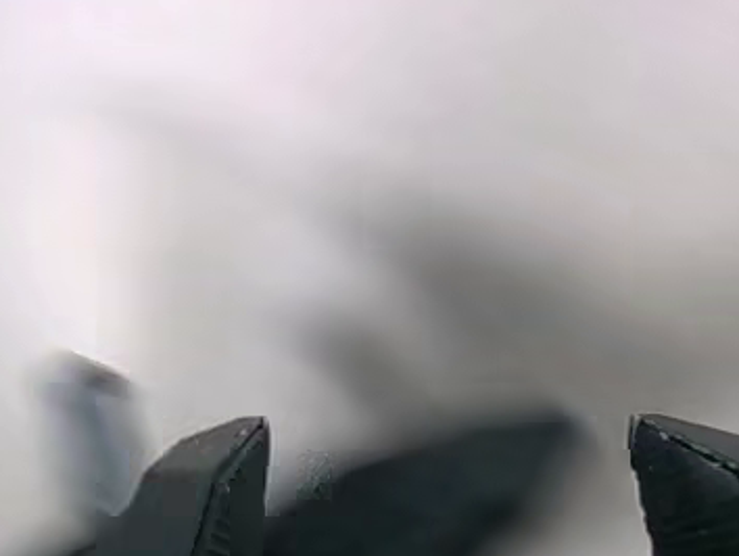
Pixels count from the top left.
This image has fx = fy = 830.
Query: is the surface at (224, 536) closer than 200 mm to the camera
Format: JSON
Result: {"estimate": true}
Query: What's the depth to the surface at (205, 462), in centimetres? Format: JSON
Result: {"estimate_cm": 8.0}
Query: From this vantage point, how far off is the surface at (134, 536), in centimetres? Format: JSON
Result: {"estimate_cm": 6.9}
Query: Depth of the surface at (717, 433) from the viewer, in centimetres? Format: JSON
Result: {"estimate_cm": 8.9}
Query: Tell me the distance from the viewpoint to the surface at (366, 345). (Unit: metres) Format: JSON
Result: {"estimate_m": 0.212}
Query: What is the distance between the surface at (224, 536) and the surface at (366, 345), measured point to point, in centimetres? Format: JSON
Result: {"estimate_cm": 13.9}
